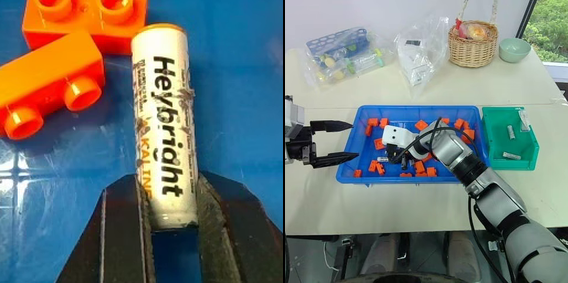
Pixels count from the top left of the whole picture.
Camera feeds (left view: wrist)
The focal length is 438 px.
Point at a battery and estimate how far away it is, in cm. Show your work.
Position in the image: (164, 126)
Endpoints: (160, 24), (169, 228)
Size in the image = √((169 - 160)² + (228 - 24)²) = 204 px
True size ≈ 4.9 cm
Distance = focal length · true size / size in the image = 438 · 4.9 / 204 = 10.5 cm
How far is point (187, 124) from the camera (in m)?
0.101
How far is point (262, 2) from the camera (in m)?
0.129
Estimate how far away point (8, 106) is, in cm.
10.9
